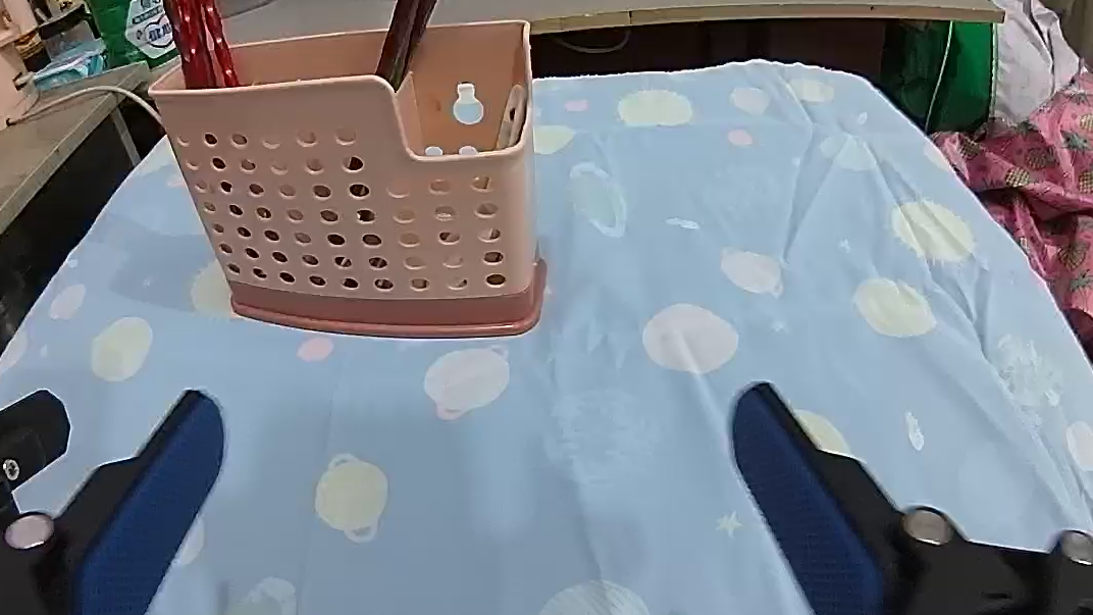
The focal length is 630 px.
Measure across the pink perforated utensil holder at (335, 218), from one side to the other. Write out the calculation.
Actual span: about 15.7 cm
Edge pixels: (338, 33), (358, 332)
Apparent span = sqrt((358 - 338)^2 + (332 - 33)^2) = 300 px
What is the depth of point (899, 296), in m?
0.290
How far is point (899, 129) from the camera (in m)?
0.418
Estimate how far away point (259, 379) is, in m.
0.314
